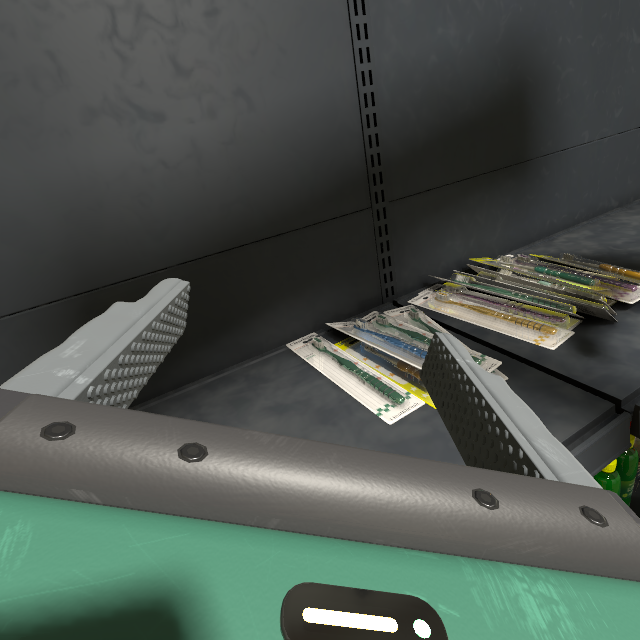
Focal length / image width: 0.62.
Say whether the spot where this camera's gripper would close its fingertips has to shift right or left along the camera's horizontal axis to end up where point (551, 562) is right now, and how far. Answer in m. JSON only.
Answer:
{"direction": "right", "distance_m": 0.039}

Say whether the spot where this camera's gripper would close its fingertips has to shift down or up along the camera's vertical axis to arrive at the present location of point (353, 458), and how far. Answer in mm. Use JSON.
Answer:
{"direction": "down", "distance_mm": 20}

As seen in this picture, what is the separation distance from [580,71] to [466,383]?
84.1cm

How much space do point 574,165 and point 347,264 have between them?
53.4 centimetres

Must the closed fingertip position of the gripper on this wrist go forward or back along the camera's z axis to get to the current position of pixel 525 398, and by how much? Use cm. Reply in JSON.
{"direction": "forward", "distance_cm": 22.6}

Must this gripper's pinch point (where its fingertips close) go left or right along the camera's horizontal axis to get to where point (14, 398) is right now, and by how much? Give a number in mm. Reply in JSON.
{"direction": "left", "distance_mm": 57}

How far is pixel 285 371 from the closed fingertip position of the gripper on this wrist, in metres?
0.358

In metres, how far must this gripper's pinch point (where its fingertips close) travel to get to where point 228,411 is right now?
0.327

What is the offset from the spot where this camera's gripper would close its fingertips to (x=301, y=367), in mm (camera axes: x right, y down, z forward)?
(-20, 58, 352)

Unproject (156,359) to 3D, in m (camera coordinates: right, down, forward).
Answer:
(-0.058, 0.014, 0.144)

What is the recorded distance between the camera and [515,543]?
0.063 metres

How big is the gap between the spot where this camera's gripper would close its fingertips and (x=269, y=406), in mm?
308

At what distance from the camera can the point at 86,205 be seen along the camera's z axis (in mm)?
431

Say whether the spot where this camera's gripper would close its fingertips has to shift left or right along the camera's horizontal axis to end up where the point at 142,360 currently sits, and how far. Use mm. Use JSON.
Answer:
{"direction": "left", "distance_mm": 52}

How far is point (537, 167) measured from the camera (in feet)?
2.435

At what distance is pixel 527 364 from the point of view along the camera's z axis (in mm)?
472

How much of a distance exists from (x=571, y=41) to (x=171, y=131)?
688 mm

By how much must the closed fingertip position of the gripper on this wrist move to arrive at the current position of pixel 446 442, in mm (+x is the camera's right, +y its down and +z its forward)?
(121, 108, 191)

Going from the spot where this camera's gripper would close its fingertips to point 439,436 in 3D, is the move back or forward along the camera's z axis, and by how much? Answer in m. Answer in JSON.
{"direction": "forward", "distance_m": 0.200}

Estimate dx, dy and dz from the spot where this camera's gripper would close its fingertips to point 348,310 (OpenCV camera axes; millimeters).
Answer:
(49, -20, 452)
